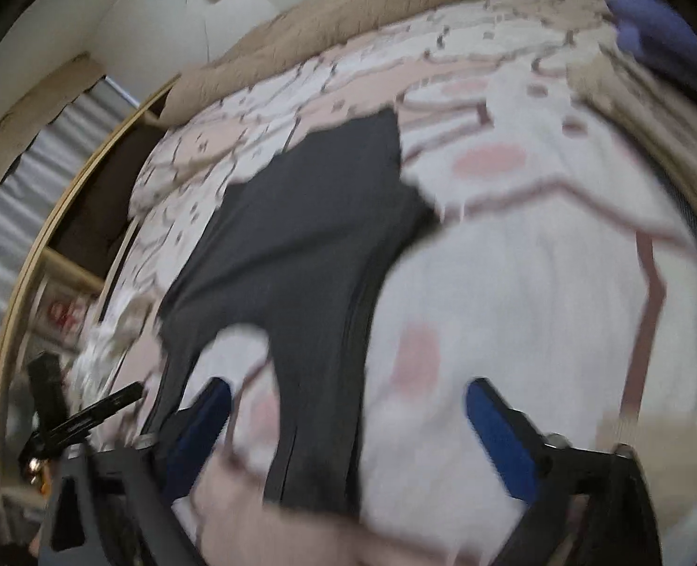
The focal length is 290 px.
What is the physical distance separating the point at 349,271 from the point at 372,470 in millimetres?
129

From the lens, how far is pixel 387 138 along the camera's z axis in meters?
0.272

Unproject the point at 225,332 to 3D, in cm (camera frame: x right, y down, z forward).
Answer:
(-12.1, 4.7, 26.3)

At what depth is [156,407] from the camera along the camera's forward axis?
0.871 feet

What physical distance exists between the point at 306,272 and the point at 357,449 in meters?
0.139

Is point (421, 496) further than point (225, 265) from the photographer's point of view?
No

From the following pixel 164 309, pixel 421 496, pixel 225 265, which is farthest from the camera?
pixel 164 309

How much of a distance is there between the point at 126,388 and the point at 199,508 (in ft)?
0.578

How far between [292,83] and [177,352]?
0.753 metres

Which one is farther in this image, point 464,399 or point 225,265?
point 225,265

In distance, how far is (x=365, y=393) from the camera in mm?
157

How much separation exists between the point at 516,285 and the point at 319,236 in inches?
6.39

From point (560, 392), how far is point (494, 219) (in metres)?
0.113

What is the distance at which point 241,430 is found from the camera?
0.189 meters

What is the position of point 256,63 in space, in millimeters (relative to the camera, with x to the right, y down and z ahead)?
(-305, -730, 713)

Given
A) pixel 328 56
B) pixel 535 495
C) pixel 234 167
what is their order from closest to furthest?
pixel 535 495, pixel 234 167, pixel 328 56

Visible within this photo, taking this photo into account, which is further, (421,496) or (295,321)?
(295,321)

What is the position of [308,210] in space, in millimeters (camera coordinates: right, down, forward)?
(-40, -71, 276)

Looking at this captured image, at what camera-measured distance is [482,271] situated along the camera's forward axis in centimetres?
15.6

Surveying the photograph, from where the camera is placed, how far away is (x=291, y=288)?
0.760 ft

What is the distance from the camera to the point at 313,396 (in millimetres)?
170

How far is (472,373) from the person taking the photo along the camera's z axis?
0.429ft

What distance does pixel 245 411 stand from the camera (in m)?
0.197
